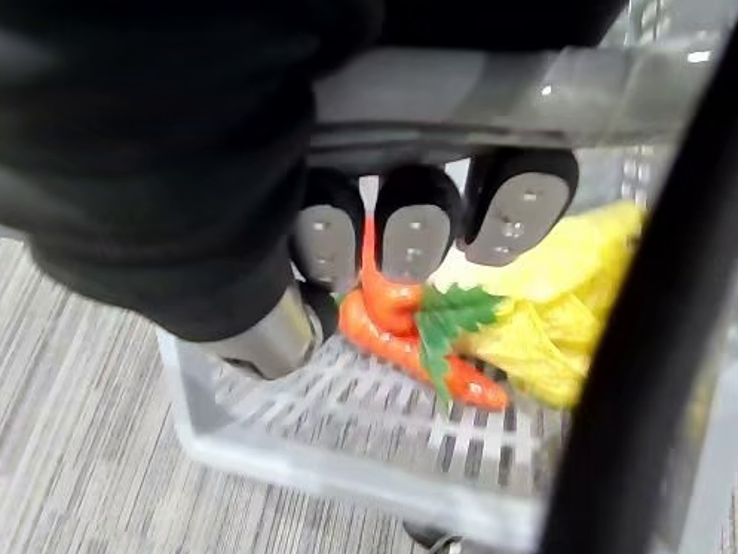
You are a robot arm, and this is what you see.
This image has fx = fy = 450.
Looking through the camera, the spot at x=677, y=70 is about 7 cm away.
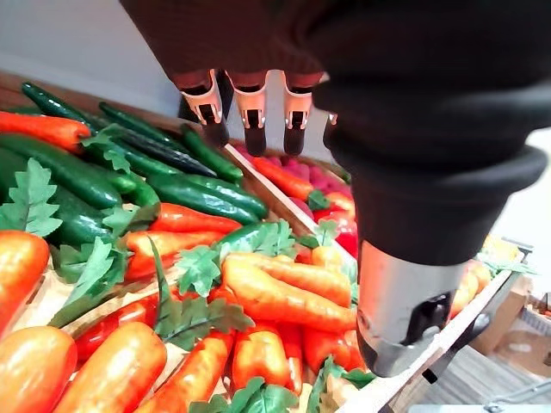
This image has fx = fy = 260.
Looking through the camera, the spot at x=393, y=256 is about 7 cm away.
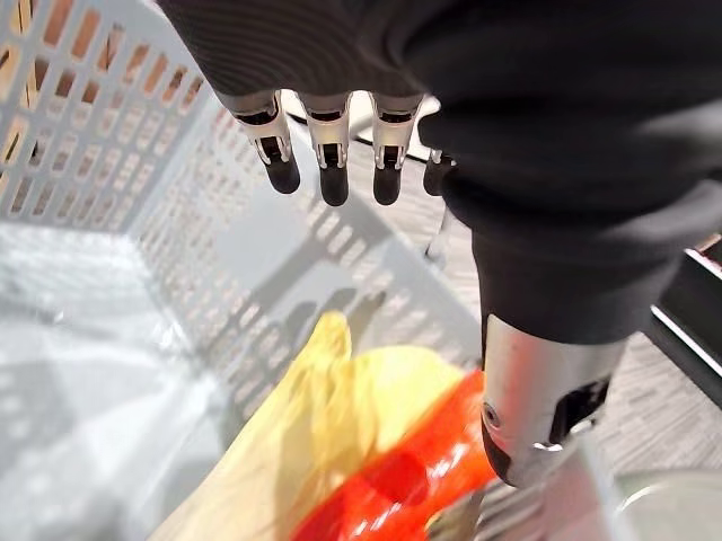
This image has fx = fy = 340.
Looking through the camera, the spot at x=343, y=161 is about 18 cm away.
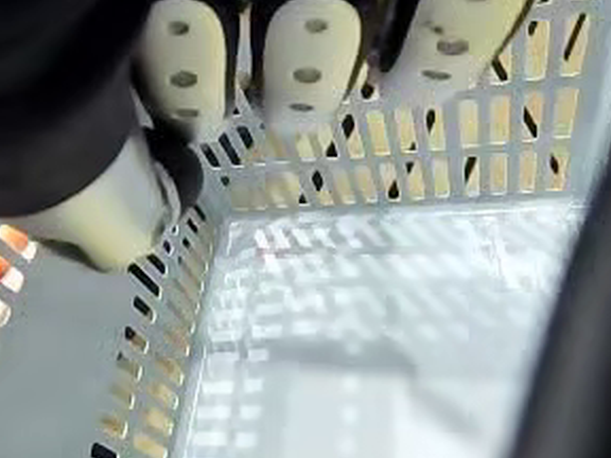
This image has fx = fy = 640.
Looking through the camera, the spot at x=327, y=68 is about 10 cm away.
